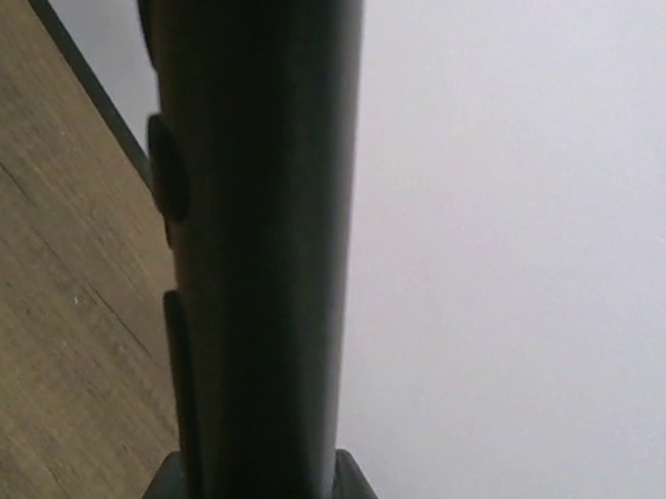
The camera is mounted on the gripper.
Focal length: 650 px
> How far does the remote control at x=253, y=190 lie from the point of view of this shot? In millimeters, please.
51 mm
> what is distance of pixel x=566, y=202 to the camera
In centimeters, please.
38.0 cm
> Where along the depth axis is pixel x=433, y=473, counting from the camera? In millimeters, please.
501 mm
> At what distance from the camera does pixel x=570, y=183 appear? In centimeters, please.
37.5 cm
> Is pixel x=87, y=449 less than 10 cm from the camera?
No
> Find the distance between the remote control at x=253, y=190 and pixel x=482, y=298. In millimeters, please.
386 mm
